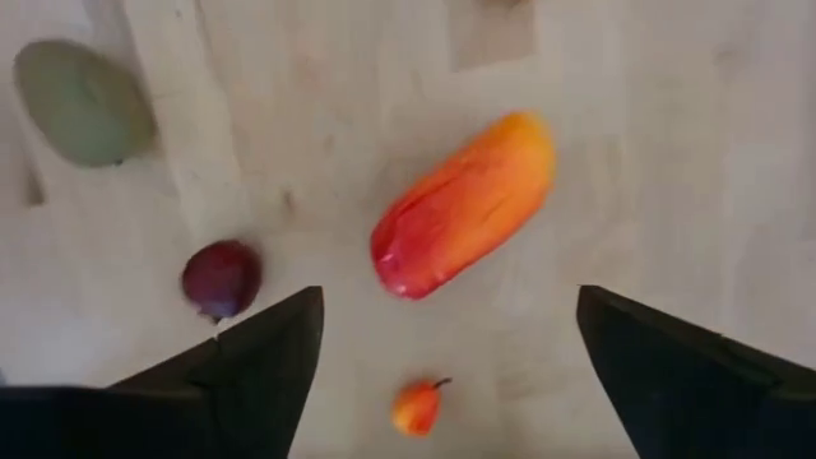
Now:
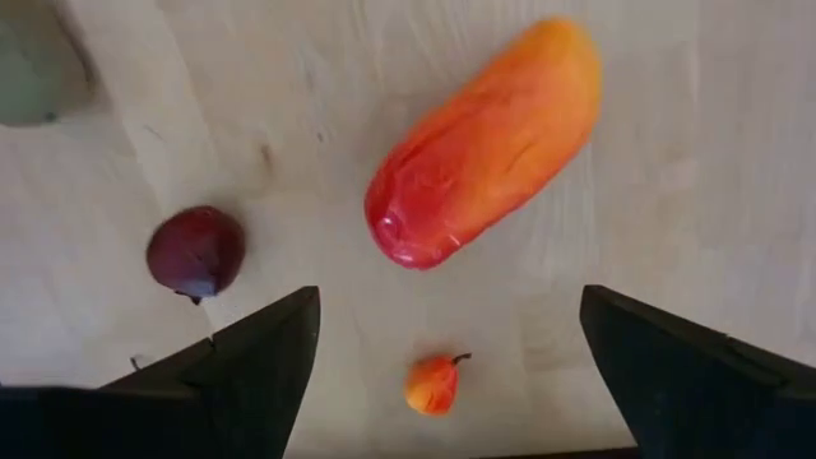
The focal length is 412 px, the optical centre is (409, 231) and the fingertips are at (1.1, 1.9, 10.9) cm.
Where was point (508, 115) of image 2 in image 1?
[484, 180]
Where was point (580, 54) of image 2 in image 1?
[539, 138]
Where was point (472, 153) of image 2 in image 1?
[456, 207]
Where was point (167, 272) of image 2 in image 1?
[197, 292]
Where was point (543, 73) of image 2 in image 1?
[511, 150]
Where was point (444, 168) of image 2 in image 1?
[434, 217]
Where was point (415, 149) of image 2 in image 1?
[412, 202]
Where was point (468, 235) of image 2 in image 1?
[452, 271]
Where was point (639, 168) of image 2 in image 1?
[586, 229]
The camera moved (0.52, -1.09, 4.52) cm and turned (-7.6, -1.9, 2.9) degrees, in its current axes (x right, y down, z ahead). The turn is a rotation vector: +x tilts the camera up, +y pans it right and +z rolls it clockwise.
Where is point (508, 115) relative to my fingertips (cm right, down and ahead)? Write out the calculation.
Match in image 1: (484, 180)
Lens distortion: small
With the camera's turn undone = (484, 180) rotated by (7.6, 1.9, -2.9) degrees = (496, 118)
Shift in x = 496 - 508 = -12 px
Pixels from centre = 496 - 409 = 87 px
Depth = (focal length × move right - pixels from centre × move ahead) / shift = (412 × 0.52 - 87 × 4.52) / (-12) = (214.24 - 393.24) / (-12) = -179 / (-12) = 14.9 cm
Right of the camera = (x - centre x) × depth / focal length = (508 - 409) × 14.9 / 412 = 3.6 cm
Down from the camera = (y - centre y) × depth / focal length = (115 - 231) × 14.9 / 412 = -4.2 cm
From the fingertips = (right, down, depth) - fingertips = (3.6, -4.2, 14.9) - (1.1, 1.9, 10.9) = (2.5, -6.1, 4.0) cm
If I closed now, would that point be between the fingertips? no
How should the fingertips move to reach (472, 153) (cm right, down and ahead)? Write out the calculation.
Match in image 1: (456, 207)
Lens distortion: small
With the camera's turn undone = (456, 207) rotated by (7.6, 1.9, -2.9) degrees = (468, 148)
Shift in y = 148 - 153 = -5 px, too small to triangulate
Depth ≈ 15.6 cm
Right of the camera = (x - centre x) × depth / focal length = (472 - 409) × 15.6 / 412 = 2.4 cm
Down from the camera = (y - centre y) × depth / focal length = (153 - 231) × 15.6 / 412 = -3.0 cm
From the fingertips = (right, down, depth) - fingertips = (2.4, -3.0, 15.6) - (1.1, 1.9, 10.9) = (1.3, -4.9, 4.7) cm
If I closed now, would that point be between the fingertips? no
